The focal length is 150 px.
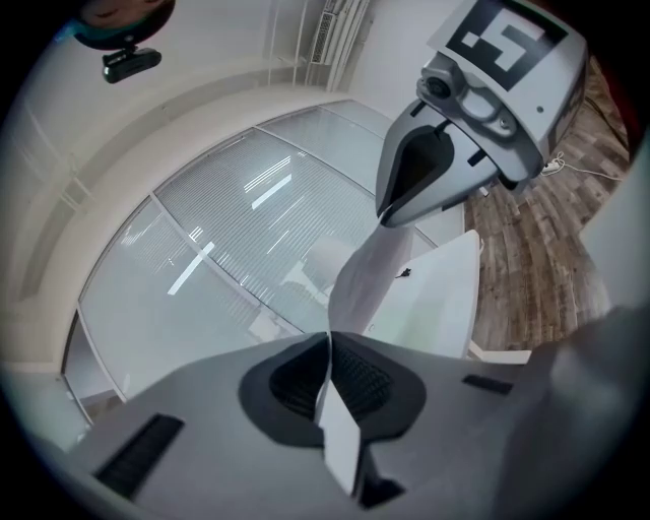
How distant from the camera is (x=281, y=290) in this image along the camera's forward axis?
2.253ft

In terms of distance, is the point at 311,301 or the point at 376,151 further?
the point at 376,151

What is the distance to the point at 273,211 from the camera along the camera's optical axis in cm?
78.8

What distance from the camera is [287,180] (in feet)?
2.86

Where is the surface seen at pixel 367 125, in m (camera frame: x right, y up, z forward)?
(0.449, 1.499, 1.374)

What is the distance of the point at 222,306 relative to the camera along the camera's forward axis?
0.59 metres

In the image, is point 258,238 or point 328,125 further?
point 328,125

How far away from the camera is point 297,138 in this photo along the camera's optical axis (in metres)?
1.02

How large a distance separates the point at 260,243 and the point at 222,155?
0.75m

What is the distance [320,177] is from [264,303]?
827 mm

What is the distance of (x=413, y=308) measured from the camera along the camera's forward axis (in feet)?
1.10

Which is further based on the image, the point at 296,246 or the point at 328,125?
the point at 328,125

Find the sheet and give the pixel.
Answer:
(367,280)

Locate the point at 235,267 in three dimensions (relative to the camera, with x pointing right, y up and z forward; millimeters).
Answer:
(-434, -43, 660)

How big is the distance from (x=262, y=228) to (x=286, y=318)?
46.4 cm

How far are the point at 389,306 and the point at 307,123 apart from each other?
1602mm

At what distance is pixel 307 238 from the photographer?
0.79 m

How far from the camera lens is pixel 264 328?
0.62 metres
